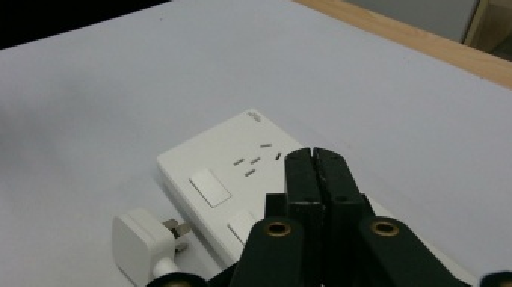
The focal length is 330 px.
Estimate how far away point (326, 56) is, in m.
0.36
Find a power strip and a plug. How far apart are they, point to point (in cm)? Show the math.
Power strip: pixel (222, 168), depth: about 21.5 cm
Plug: pixel (147, 243), depth: about 16.4 cm
Difference across the image: about 4.6 cm
Depth difference = 21.5 - 16.4 = 5.1 cm
Straight-line distance = sqrt(difference across the image^2 + depth difference^2) = sqrt(4.6^2 + 5.1^2) = 6.9 cm
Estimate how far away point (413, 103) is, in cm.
30.0
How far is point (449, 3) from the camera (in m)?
1.23
